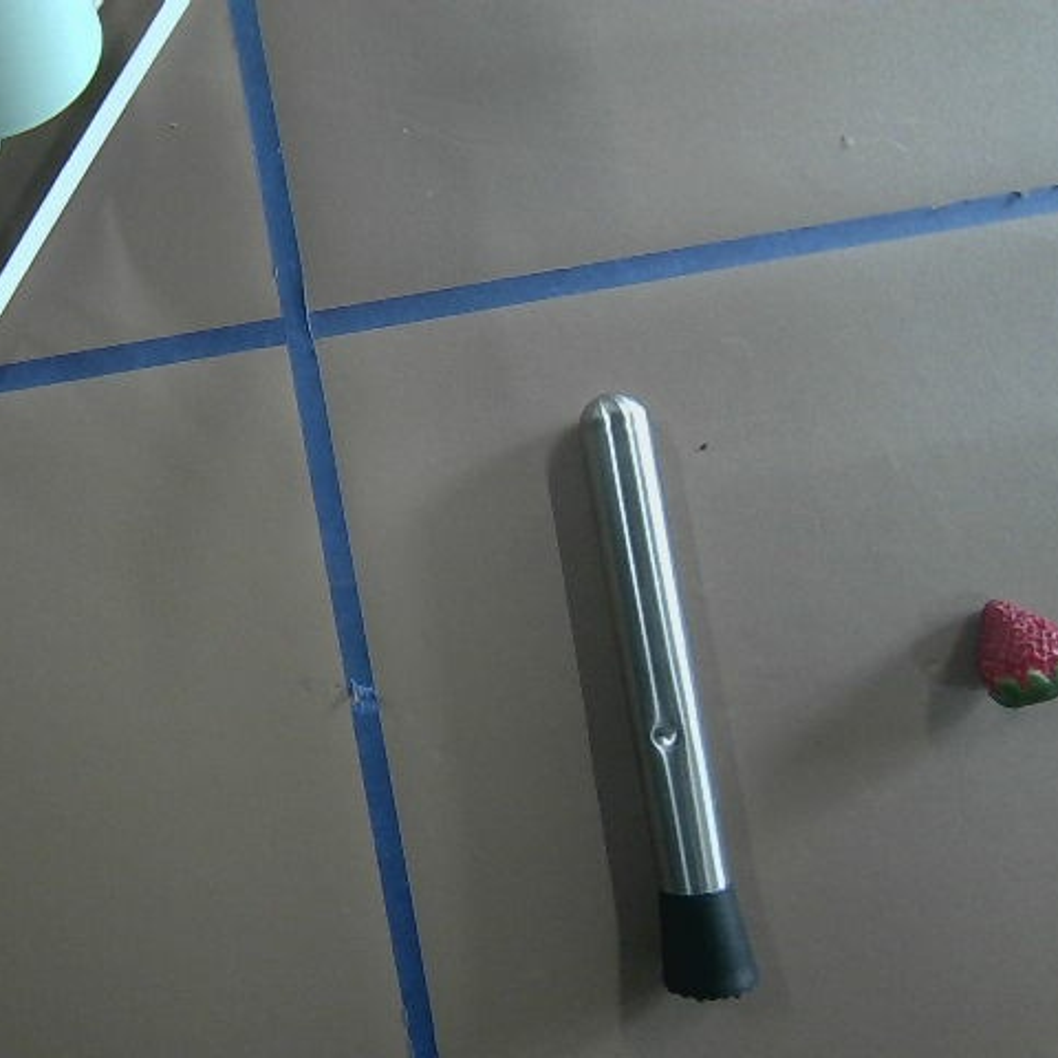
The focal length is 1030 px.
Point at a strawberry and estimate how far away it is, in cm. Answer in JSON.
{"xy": [1030, 655], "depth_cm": 34.4}
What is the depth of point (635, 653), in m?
0.354
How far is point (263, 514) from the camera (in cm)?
36.7
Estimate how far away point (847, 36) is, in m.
0.368
